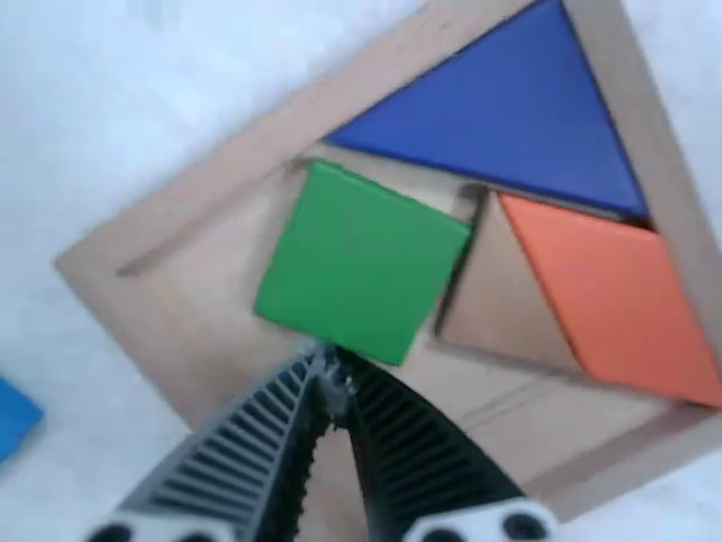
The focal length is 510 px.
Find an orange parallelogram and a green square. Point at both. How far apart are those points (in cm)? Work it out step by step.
Orange parallelogram: at (615, 299), depth ≈ 11.0 cm
Green square: at (361, 261), depth ≈ 10.8 cm
Gap in the image plane ≈ 5.5 cm
Depth gap = 11.0 - 10.8 = 0.2 cm
Total distance = sqrt(gap in the image plane^2 + depth gap^2) = sqrt(5.5^2 + 0.2^2) = 5.5 cm
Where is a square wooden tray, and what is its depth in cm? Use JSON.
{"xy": [170, 216], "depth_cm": 10.9}
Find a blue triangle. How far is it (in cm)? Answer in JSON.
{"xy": [508, 112], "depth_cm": 9.9}
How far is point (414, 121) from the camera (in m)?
0.100
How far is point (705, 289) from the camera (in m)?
0.110
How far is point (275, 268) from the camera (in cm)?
10.9
